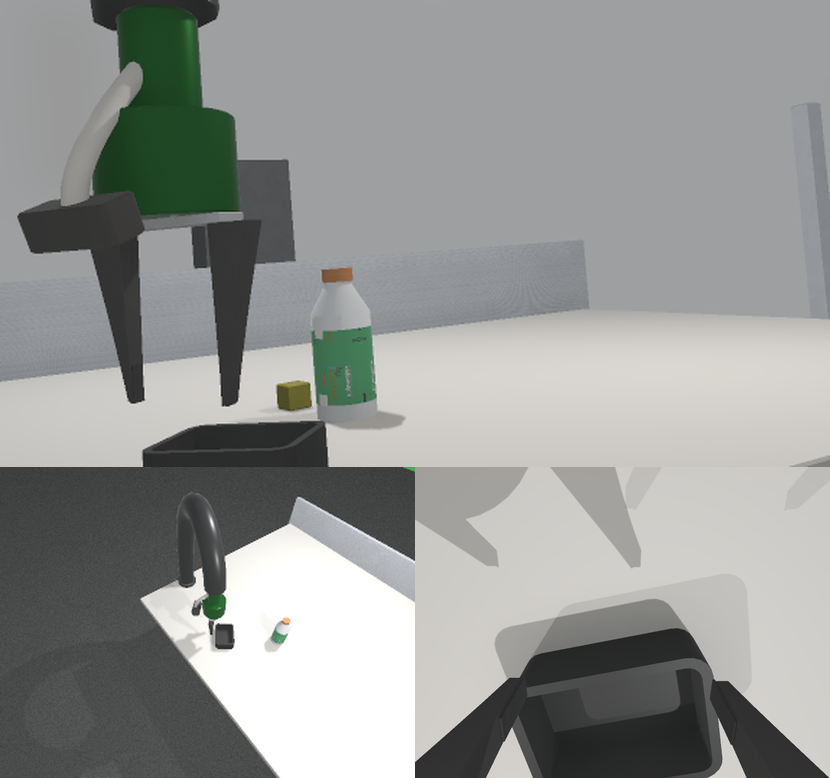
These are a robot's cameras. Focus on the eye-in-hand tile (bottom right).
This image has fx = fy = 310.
**In this picture, how far from the camera is the point at (x=562, y=681)?**
14.8 cm

**Straight-line distance, the tray at (x=622, y=711) to the point at (x=733, y=600)?**
9.7 cm

**Does the camera see the point at (x=423, y=571) at a greater distance than the tray at (x=622, y=711)?**
No

**Where along the depth axis is the point at (x=829, y=575), counting from the camera?**
17.0 cm

**i need the depth for the point at (x=500, y=611)**
17.4 cm

**The point at (x=733, y=600) is how far from the camera?**
17.4 cm

